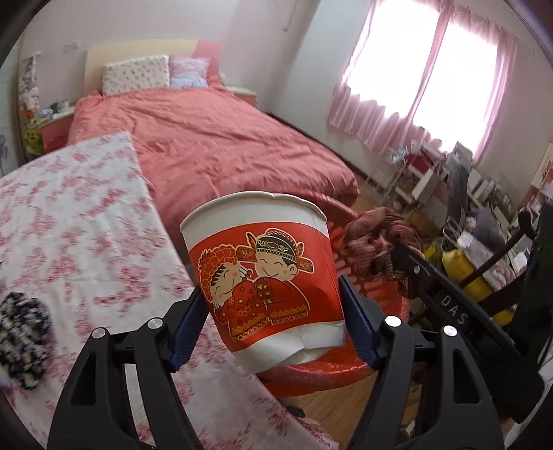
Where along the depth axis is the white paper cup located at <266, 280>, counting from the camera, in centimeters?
9 cm
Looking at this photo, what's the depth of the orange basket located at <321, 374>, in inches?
6 in
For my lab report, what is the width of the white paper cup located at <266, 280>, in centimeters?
7 cm
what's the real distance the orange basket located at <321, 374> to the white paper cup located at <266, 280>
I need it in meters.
0.13 m
